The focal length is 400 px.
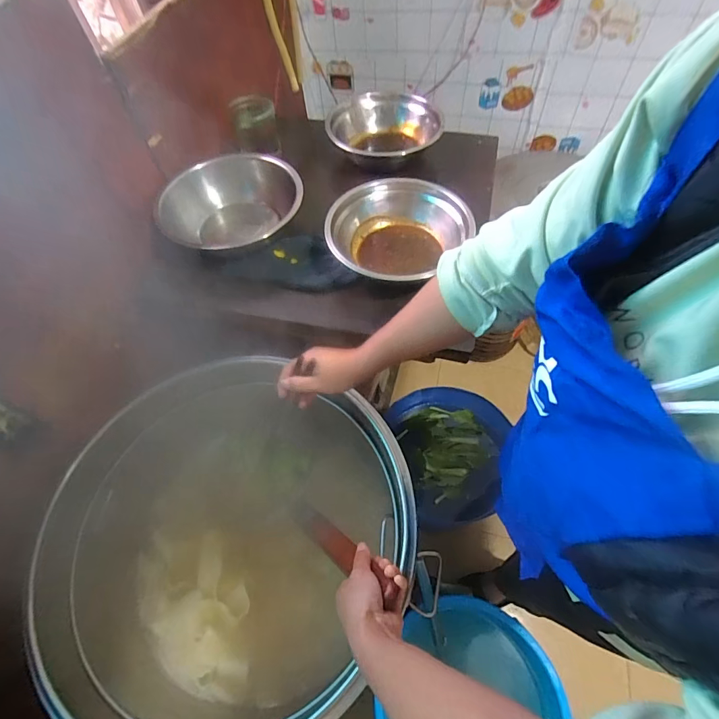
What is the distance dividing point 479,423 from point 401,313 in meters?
0.762

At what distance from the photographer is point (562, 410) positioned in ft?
0.806

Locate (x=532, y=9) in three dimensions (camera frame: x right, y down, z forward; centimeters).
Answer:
(45.9, -92.8, 107.3)

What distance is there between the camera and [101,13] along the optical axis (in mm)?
1037

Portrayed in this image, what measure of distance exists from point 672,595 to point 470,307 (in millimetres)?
286

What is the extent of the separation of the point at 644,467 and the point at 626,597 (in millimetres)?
62

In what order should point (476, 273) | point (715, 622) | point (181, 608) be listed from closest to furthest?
point (715, 622) → point (476, 273) → point (181, 608)

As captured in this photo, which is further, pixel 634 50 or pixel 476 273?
pixel 634 50

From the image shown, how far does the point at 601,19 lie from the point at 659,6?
121 mm

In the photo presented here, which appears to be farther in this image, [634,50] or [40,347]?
[634,50]

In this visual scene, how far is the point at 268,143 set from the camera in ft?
3.137

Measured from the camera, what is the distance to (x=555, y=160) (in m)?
1.343

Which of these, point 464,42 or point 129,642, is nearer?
point 129,642

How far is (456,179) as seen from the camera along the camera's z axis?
2.782ft

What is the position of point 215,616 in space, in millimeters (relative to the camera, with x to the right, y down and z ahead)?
(-247, 442, 694)

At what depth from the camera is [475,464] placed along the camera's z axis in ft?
3.601

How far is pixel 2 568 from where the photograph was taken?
70.6 cm

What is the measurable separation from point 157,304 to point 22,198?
22.9 centimetres

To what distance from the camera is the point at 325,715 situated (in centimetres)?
44.6

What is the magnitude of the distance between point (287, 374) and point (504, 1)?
120.1cm

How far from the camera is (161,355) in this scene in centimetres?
72.9

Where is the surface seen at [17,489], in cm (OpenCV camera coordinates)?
(-61.2, 23.3, 72.4)

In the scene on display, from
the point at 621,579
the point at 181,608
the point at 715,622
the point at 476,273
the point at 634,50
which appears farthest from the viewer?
the point at 634,50
